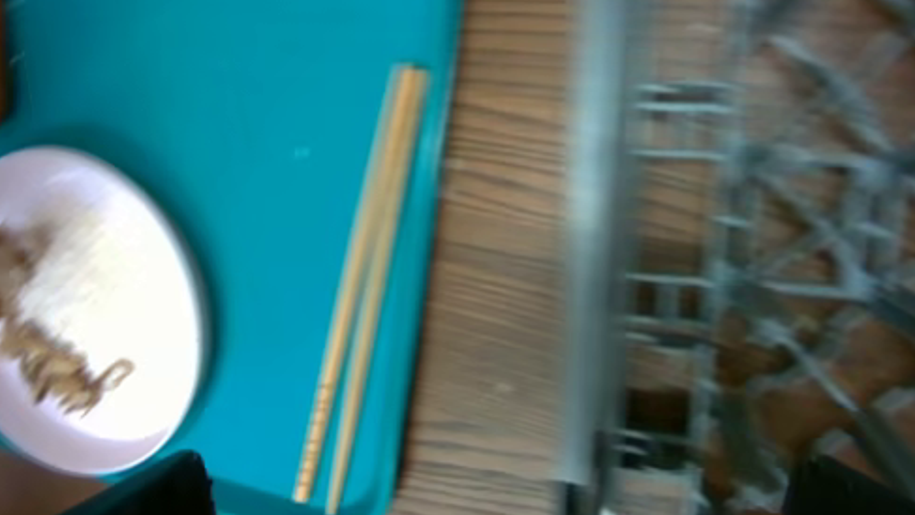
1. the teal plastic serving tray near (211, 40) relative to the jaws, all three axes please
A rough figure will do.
Move 151 mm left, 46 mm up and 259 mm forward.
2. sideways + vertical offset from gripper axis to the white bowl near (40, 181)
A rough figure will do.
To line the gripper up with the white bowl near (40, 181) in its own frame, it should move 263 mm left and 29 mm down.
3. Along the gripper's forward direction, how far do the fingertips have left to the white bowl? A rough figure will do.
258 mm along the approach axis.
